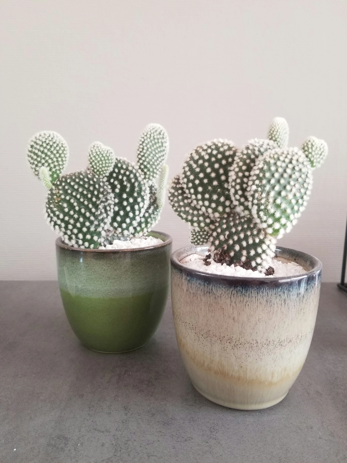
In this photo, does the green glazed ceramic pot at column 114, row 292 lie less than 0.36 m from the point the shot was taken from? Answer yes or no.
No
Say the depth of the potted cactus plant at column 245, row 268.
Roughly 0.443 m
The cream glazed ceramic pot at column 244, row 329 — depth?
Roughly 0.406 m
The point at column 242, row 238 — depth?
Roughly 0.440 m
